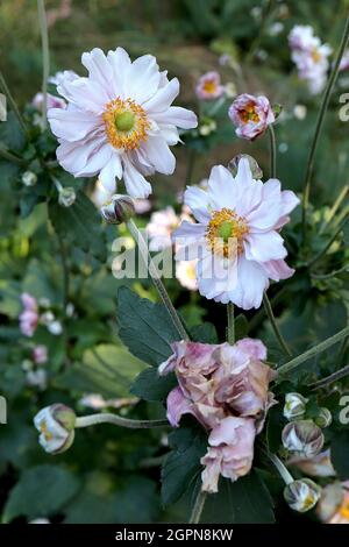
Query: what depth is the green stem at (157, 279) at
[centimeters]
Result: 47.6
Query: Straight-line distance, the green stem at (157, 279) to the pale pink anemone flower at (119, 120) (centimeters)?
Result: 7.2
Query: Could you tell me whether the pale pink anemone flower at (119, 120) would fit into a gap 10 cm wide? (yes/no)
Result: yes
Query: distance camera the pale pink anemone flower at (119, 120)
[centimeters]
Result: 49.1
